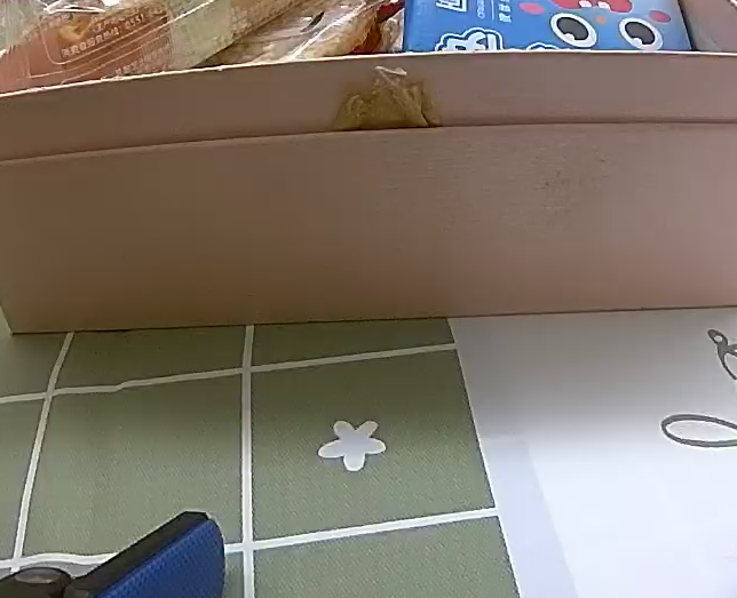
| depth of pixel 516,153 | 182 mm |
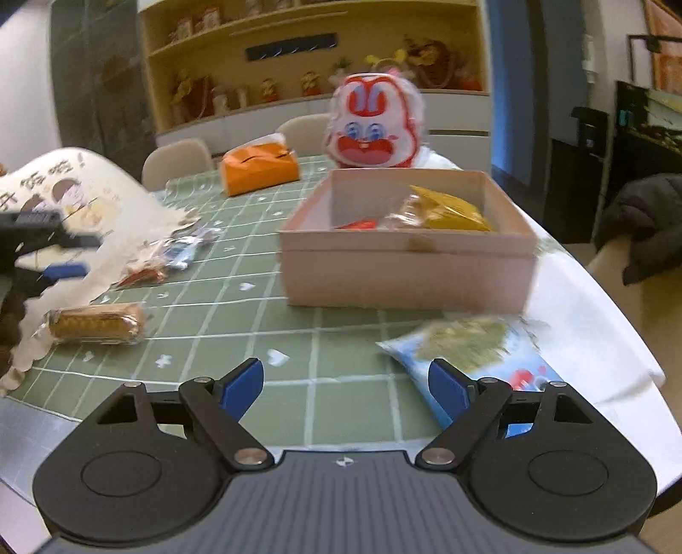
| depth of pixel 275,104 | 1266 mm |
